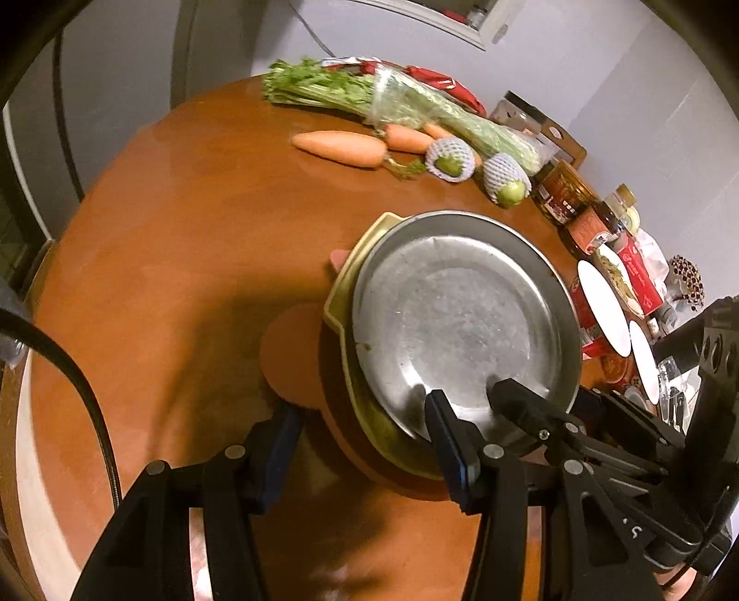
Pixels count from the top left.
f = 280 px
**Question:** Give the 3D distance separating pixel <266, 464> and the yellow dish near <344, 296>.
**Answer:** 82 millimeters

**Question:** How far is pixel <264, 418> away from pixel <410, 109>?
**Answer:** 350 millimeters

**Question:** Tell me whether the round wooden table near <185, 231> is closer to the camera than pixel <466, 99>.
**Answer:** Yes

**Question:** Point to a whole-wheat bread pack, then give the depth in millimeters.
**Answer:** Whole-wheat bread pack not visible

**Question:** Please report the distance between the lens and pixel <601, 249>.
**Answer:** 392 millimeters

